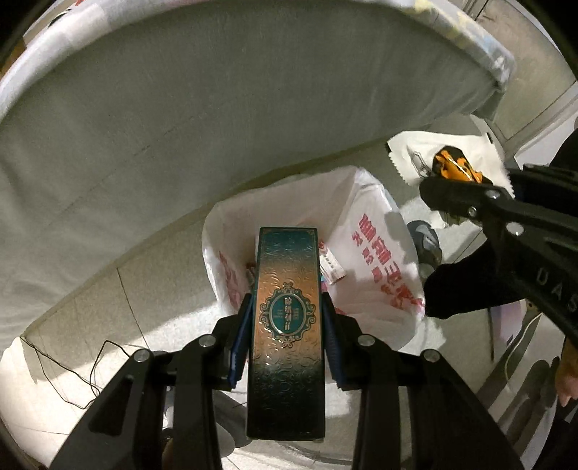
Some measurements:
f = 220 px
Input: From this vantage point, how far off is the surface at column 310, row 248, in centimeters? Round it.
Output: The depth is 13 centimeters.
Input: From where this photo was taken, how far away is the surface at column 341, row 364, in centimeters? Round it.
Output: Roughly 7 centimeters.
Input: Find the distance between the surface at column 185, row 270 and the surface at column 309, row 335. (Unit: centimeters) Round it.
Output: The distance is about 41 centimeters.
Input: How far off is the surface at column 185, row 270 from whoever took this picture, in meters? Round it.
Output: Maybe 0.43 meters.
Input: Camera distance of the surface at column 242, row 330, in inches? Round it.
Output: 3 inches or so.
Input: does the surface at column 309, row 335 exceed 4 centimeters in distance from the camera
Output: yes
